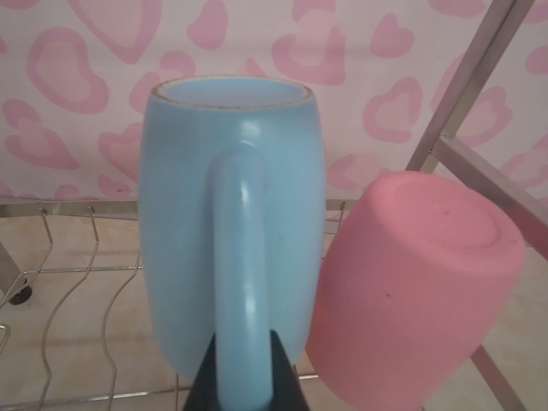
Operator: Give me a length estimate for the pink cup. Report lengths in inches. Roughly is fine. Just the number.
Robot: 5
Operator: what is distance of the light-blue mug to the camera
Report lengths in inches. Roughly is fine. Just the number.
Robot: 3
